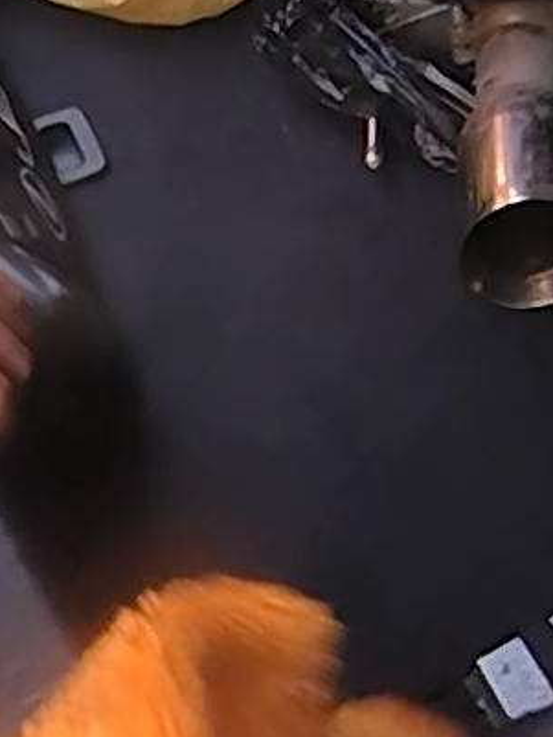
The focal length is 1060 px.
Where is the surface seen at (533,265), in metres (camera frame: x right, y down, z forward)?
(0.179, -0.072, 0.726)

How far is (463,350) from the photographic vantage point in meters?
0.773

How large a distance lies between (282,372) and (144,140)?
0.709ft

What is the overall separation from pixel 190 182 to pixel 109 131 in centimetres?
7.5

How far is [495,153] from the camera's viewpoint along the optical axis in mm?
721

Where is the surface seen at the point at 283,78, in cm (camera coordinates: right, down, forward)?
(0.5, -22.7, 81.3)

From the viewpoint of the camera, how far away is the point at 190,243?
80.2 cm

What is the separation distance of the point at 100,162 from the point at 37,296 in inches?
9.84

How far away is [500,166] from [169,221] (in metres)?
0.253

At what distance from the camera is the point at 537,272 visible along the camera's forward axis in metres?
0.730

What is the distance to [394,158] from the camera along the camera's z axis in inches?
31.55

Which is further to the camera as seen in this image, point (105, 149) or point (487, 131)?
point (105, 149)

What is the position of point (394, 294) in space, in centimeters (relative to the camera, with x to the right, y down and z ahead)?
(8.8, -5.6, 79.0)

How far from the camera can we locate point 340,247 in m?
0.801

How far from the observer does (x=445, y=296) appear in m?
0.784

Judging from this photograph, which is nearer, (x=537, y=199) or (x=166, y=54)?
(x=537, y=199)

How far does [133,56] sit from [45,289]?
32.4 cm

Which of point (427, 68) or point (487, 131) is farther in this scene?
point (427, 68)

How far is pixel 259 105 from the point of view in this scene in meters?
0.817

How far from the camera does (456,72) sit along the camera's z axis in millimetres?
827

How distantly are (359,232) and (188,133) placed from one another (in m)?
0.157
